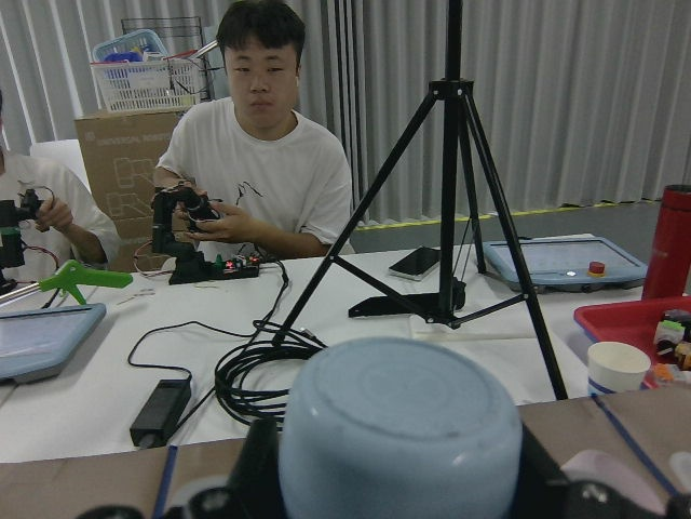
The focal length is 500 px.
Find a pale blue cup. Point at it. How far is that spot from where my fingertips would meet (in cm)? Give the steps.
Where the fingertips would meet: pixel (384, 440), depth ≈ 16.0 cm
Pale blue cup: pixel (402, 431), depth ≈ 10.7 cm
Forward = object depth - fingertip depth = 10.7 - 16.0 = -5.3 cm
Right of the fingertips ≈ 0.0 cm
Down from the fingertips ≈ -2.1 cm
Total distance = √(forward² + right² + down²) = √((-5.3)² + 0.0² + (-2.1)²) = 5.7 cm
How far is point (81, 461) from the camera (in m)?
0.532
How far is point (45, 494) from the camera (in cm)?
49.3
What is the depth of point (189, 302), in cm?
103.3
